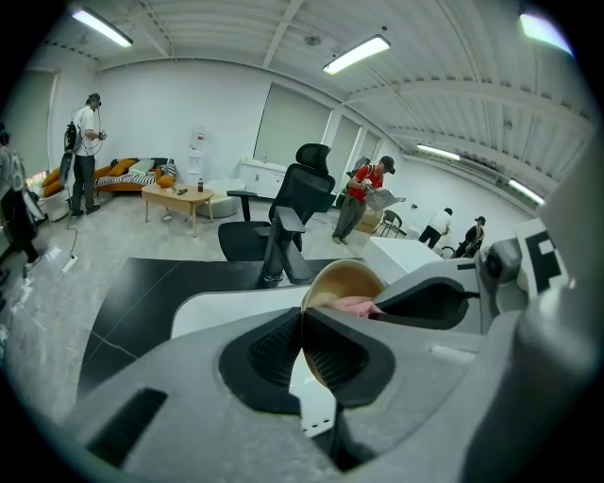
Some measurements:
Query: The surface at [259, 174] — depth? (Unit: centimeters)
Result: The surface at [259, 174] sits about 253.7 cm away.
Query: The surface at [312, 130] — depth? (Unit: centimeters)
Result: The surface at [312, 130] sits about 292.4 cm away.
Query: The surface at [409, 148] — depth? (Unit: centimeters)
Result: The surface at [409, 148] sits about 376.5 cm away.
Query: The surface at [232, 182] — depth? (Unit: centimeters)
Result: The surface at [232, 182] sits about 212.0 cm away.
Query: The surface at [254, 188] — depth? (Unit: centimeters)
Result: The surface at [254, 188] sits about 263.3 cm away.
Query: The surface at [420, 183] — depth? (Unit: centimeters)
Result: The surface at [420, 183] sits about 372.1 cm away.
